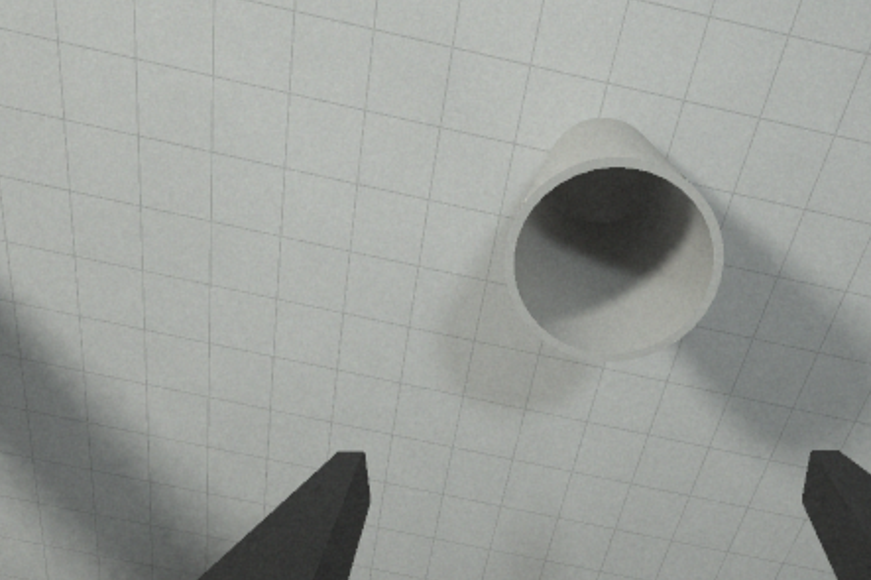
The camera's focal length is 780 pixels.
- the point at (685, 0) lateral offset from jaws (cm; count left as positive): -4.6
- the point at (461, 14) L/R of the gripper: left
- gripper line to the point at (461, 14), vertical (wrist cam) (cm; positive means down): -8.3
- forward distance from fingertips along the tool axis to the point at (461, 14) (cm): 19.9
